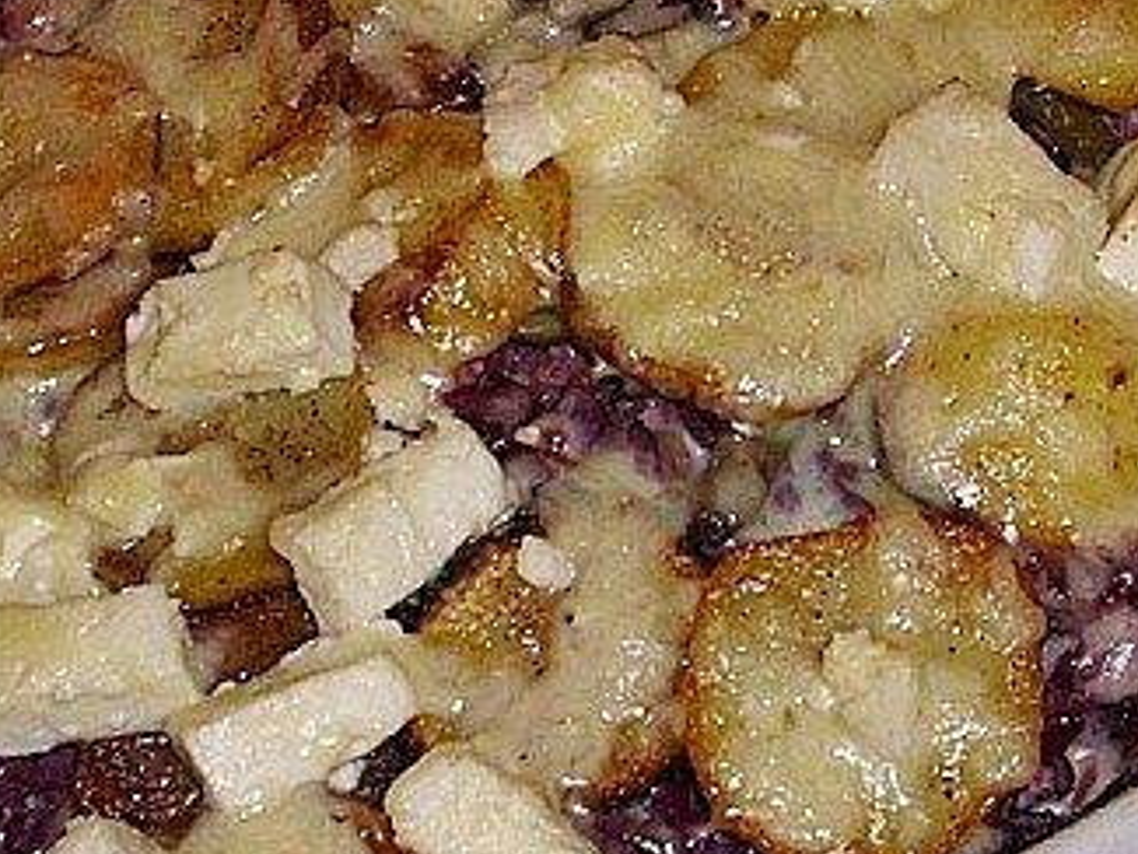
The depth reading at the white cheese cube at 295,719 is 397 mm.
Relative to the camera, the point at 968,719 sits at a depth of 408 mm.
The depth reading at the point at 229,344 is 419 mm.
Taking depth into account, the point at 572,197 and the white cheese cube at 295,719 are 77 mm apart.
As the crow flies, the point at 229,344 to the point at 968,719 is 97 mm.
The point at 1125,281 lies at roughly 431 mm from the camera.
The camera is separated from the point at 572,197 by 436 mm.
